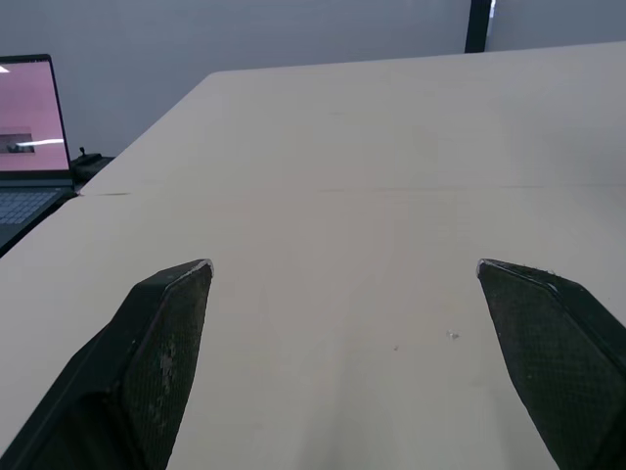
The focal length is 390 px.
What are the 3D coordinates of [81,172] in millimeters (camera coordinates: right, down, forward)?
(-400, -114, 668)

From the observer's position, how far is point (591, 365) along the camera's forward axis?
0.203ft

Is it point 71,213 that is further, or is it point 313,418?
point 71,213

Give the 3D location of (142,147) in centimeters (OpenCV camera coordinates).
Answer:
(-20.6, -11.1, 47.1)

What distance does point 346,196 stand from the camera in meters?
0.31

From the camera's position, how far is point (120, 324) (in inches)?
2.55

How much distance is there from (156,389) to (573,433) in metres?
0.07

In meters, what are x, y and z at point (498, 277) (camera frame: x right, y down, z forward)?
(0.044, 0.009, 0.088)

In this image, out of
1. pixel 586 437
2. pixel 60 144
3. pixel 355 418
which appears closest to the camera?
pixel 586 437

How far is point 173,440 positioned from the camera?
0.237 feet

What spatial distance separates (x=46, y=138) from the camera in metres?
0.66

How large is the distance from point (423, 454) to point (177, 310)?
11.2 centimetres

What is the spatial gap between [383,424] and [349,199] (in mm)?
185

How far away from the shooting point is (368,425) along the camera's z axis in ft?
0.51

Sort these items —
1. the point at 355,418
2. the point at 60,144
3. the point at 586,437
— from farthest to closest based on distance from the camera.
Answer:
the point at 60,144
the point at 355,418
the point at 586,437

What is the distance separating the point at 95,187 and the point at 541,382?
16.35 inches

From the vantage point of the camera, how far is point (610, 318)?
0.210ft

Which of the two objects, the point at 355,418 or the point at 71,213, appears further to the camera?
the point at 71,213

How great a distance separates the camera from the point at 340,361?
7.16 inches

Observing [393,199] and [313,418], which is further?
[393,199]

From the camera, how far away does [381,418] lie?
155 mm

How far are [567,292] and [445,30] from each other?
994 mm

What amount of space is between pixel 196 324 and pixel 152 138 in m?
0.47
